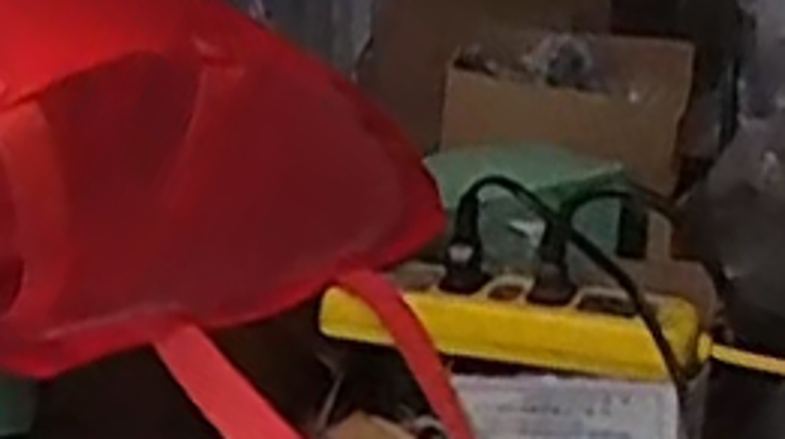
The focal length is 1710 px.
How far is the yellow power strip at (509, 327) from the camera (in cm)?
77.6
